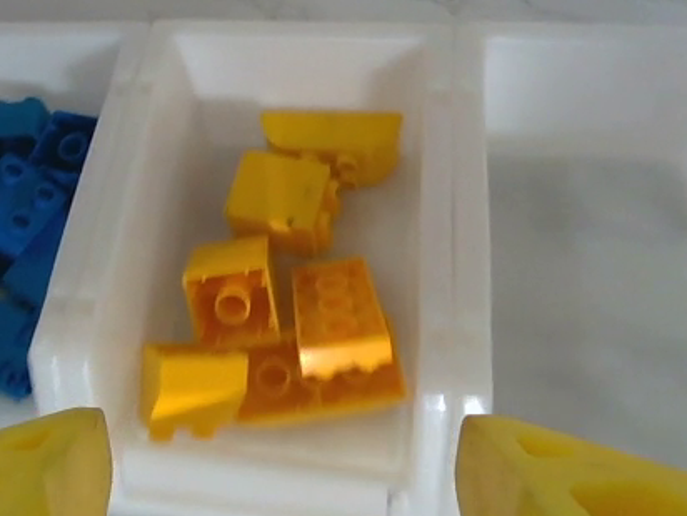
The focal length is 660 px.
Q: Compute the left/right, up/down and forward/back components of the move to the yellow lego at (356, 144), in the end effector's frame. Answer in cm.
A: Measured from the fingertips in the gripper frame, the yellow lego at (356, 144) lies 3.0 cm to the right, 2.7 cm down and 19.6 cm forward.
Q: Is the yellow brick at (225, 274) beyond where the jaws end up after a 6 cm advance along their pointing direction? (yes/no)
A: Yes.
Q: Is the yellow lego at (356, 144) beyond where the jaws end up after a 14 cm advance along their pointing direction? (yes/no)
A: Yes.
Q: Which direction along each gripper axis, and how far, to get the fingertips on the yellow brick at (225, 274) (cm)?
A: The gripper should go 2.2 cm to the left, 5.9 cm down and 14.2 cm forward.
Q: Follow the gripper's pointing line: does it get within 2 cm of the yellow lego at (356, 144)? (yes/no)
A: No.
